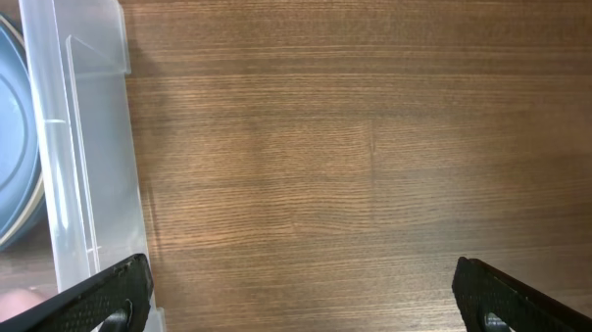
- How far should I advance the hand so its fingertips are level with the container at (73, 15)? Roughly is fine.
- 11 cm.
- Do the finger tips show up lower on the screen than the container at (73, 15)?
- Yes.
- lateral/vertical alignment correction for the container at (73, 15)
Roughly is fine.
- 13 cm left, 7 cm up.
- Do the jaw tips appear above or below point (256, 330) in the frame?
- Above.
